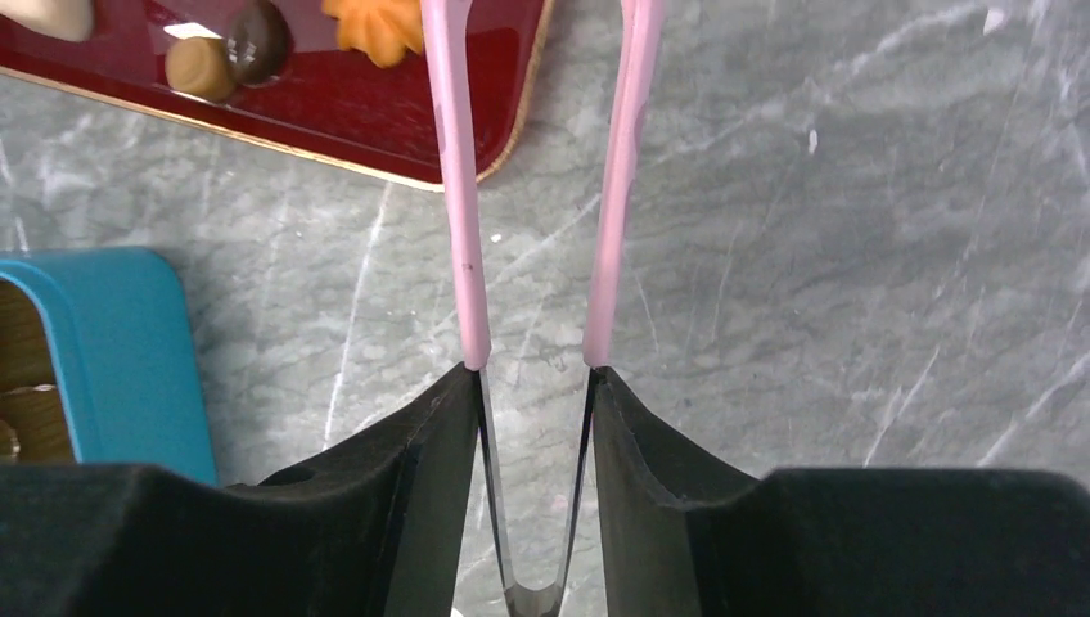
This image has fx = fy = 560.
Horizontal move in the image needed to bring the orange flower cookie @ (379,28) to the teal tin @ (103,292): left.
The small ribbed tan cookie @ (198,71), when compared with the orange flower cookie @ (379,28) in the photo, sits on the left.
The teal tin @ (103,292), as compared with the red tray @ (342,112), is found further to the left in the image.
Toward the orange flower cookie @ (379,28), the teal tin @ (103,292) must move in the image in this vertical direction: up.
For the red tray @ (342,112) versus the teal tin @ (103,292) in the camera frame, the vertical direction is up.
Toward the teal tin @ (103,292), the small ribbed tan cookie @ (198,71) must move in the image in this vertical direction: down.
